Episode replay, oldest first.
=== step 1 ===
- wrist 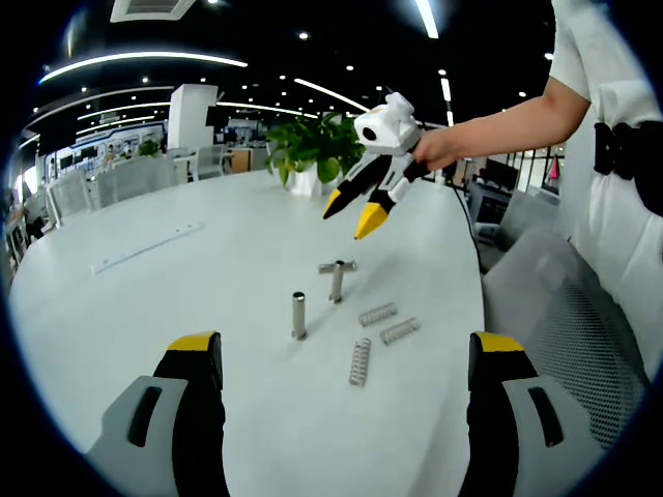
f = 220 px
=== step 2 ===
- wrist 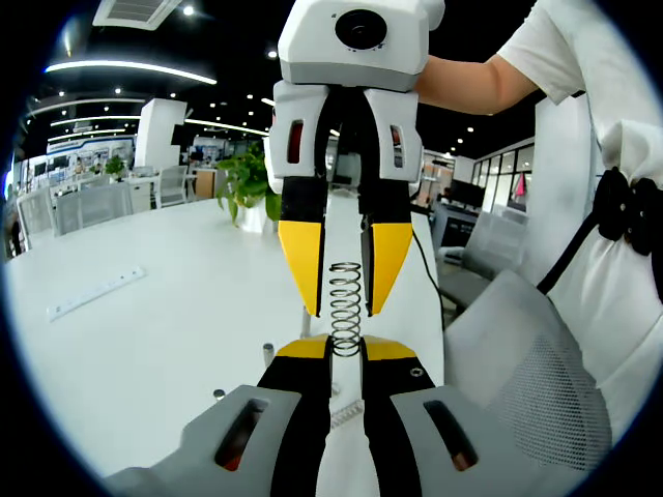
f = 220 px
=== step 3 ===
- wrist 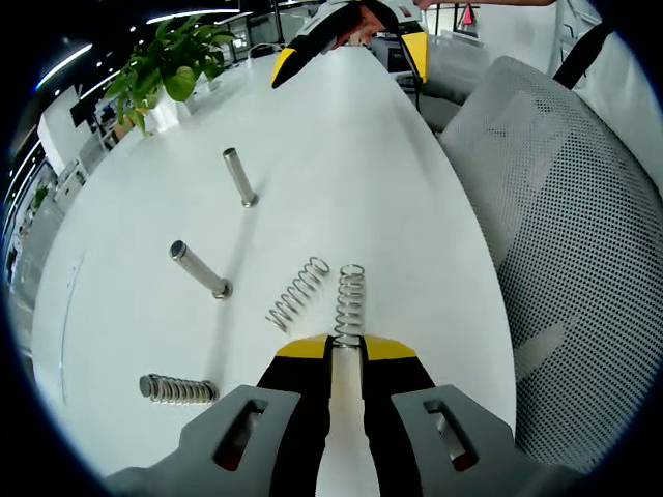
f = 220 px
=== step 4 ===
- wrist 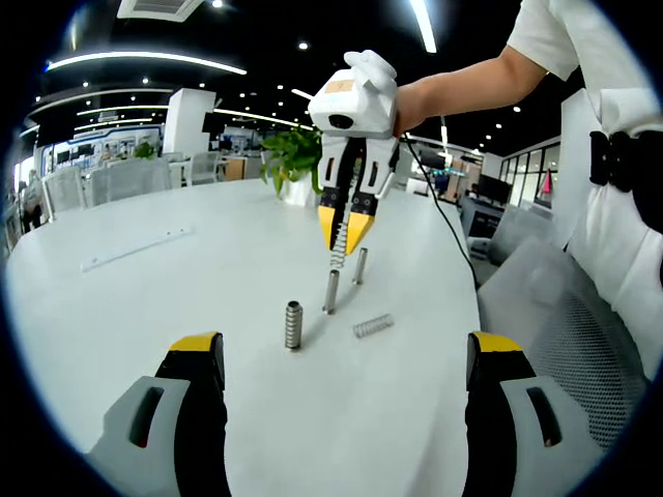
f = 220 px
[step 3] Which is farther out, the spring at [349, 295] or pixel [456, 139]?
pixel [456, 139]
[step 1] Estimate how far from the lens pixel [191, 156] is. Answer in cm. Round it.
about 238 cm
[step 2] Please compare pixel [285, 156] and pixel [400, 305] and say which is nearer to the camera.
pixel [285, 156]
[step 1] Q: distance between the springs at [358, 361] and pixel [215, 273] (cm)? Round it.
about 24 cm
